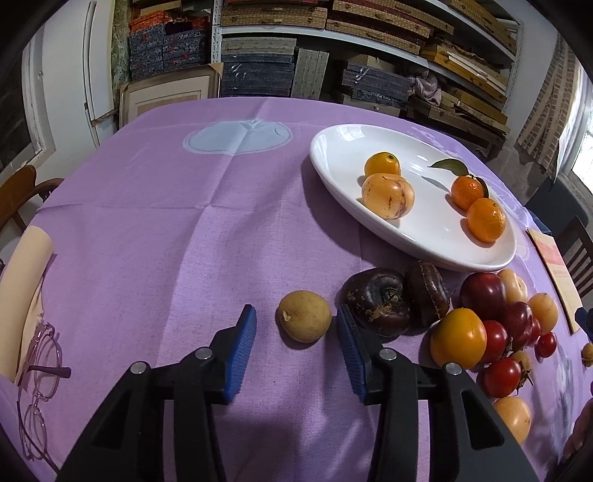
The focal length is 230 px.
Input: Answer up or down. In the frame, which way is the white oval plate at (x=334, y=156) from the small tan round fruit at (x=305, y=315)?
Output: up
Input: to bring the white oval plate at (x=334, y=156) to the small tan round fruit at (x=305, y=315), closer to camera or farther from camera?
Output: closer
Input: Is the small tan round fruit at (x=305, y=315) too wide to fit between gripper fingers that open to 3 inches?
Output: no
